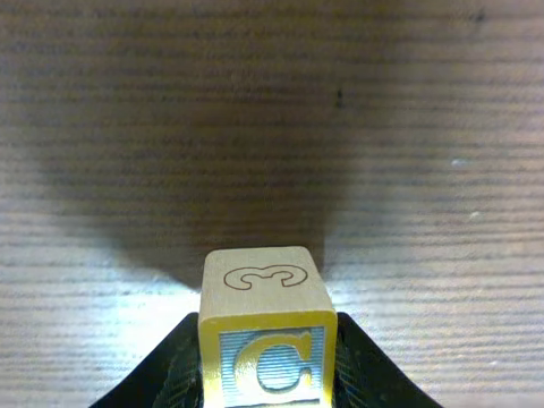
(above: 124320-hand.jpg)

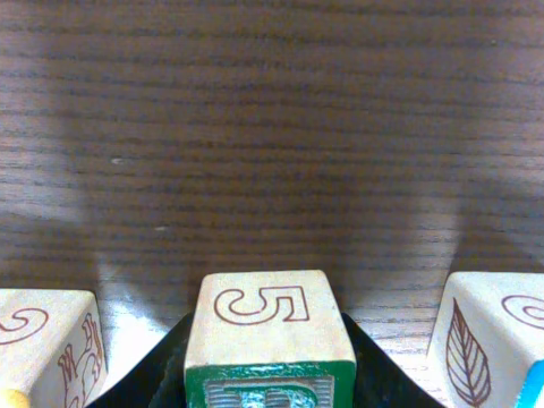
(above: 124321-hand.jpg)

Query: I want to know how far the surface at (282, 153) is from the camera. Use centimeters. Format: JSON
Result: {"estimate_cm": 8.0}
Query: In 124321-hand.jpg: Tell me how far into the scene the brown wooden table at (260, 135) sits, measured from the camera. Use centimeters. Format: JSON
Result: {"estimate_cm": 7.8}
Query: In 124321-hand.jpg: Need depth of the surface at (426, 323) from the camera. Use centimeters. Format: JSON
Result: {"estimate_cm": 9.8}
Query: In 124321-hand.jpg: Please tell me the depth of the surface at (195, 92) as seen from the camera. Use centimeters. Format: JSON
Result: {"estimate_cm": 7.4}
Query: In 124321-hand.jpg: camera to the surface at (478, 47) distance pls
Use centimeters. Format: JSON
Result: {"estimate_cm": 7.5}
